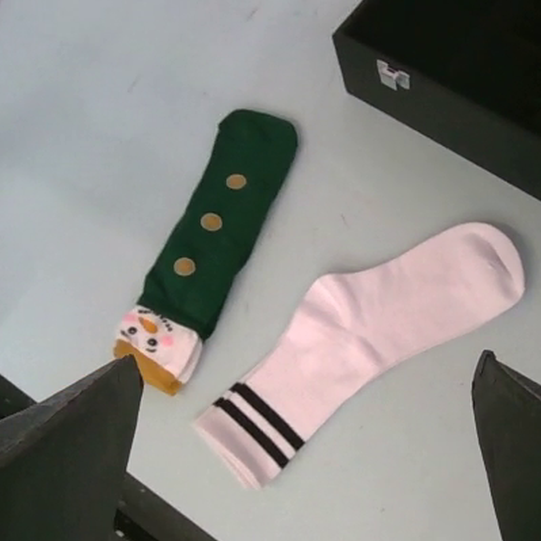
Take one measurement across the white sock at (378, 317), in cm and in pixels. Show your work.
True span ≈ 28.5 cm
Opposite edges: (208, 441), (498, 232)
Apparent span = sqrt((498 - 208)^2 + (441 - 232)^2) = 357 px
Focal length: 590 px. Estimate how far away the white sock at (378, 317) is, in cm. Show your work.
Distance = focal length * true span / apparent span = 590 * 28.5 / 357 = 47.1 cm
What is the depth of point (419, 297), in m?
0.47
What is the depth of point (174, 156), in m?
0.57
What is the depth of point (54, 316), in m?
0.55
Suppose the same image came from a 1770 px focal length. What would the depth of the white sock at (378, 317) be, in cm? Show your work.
Distance = focal length * true span / apparent span = 1770 * 28.5 / 357 = 141.3 cm
